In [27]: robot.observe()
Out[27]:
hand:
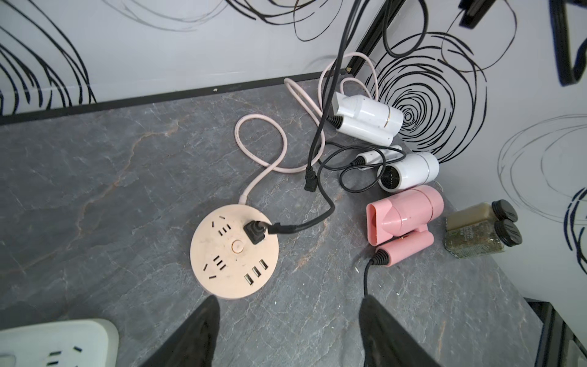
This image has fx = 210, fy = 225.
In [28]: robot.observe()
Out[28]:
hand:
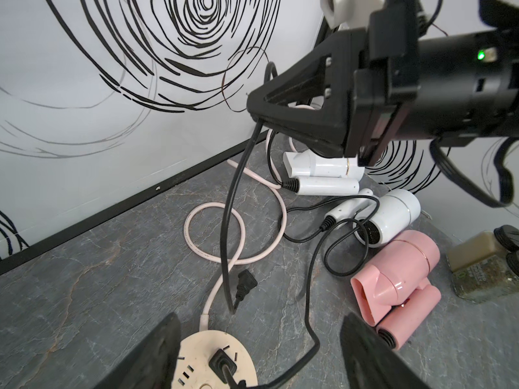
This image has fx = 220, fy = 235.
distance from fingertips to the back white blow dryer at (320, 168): 36.5 centimeters
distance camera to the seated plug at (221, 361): 23.0 centimeters
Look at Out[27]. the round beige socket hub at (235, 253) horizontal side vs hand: left
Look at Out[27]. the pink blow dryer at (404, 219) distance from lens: 34.0 centimeters
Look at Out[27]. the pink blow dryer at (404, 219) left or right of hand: right
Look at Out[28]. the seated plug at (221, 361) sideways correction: left: 4.4 centimeters
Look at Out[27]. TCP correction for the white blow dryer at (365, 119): right: 16.1 centimeters, up: 0.6 centimeters
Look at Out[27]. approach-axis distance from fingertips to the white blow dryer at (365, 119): 39.3 centimeters
